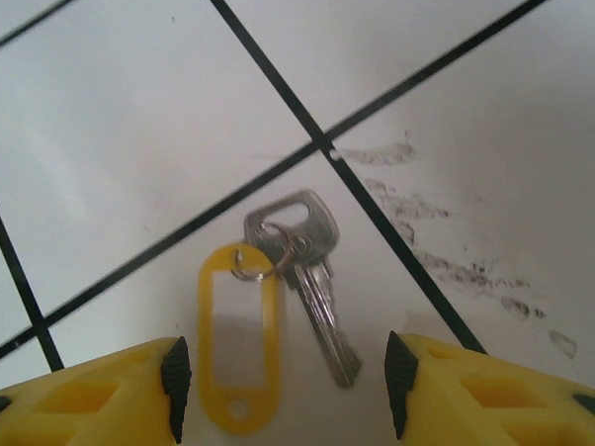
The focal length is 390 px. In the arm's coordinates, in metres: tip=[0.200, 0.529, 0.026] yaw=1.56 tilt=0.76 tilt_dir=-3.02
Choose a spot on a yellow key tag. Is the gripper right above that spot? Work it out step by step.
Yellow key tag: pixel (255, 401)
Spot straight below the gripper: (292, 353)
Error right in the image ≈ -0.011 m
Error up in the image ≈ -0.012 m
Image right, in the arm's axes = (cos(yaw), sin(yaw)) = (cos(1.56), sin(1.56)) = (0.011, 1.000)
Image up, in the arm's axes = (-sin(yaw), cos(yaw)) = (-1.000, 0.011)
Move = error right × image right + error up × image up = -0.011 × (0.011, 1.000) + (-0.012) × (-1.000, 0.011) = (0.012, -0.011) m
Target = tip + move = (0.200, 0.529) + (0.012, -0.011) = (0.212, 0.518) m
Distance to move = √(0.012² + (-0.011)²) = 0.016 m
Lined up (within 0.02 m)? 0.016 < 0.02, so yes
